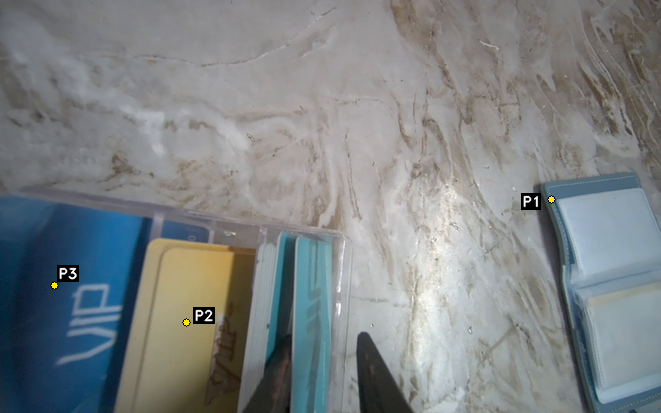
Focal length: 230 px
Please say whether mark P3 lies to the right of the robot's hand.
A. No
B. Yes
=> A.
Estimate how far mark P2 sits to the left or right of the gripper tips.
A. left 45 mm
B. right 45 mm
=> A.
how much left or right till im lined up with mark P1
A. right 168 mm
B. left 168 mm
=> A.
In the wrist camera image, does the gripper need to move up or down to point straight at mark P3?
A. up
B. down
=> A.
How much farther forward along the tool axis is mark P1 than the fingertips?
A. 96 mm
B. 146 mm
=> A.
